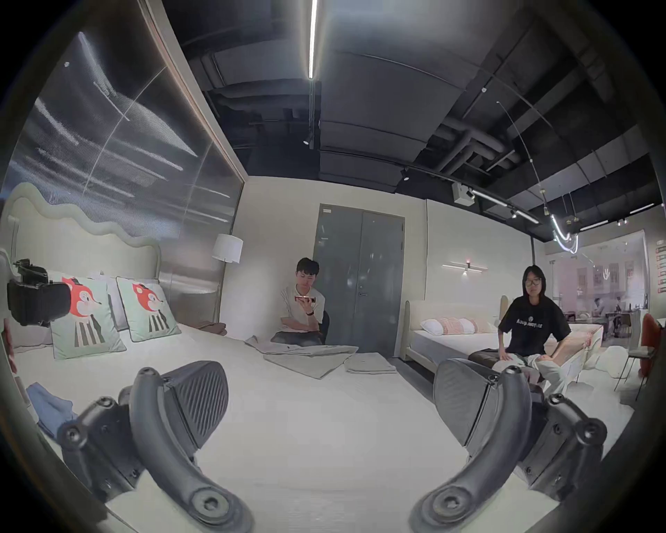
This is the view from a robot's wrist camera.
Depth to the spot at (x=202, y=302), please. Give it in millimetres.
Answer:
~2194 mm.
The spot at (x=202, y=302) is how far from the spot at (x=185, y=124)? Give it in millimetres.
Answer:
~2128 mm.
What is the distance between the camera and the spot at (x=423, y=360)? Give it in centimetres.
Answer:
~216.0 cm.
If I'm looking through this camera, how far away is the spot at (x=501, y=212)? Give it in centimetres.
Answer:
~323.0 cm.
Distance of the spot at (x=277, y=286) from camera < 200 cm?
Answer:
No.
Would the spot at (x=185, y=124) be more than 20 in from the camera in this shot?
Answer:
Yes.
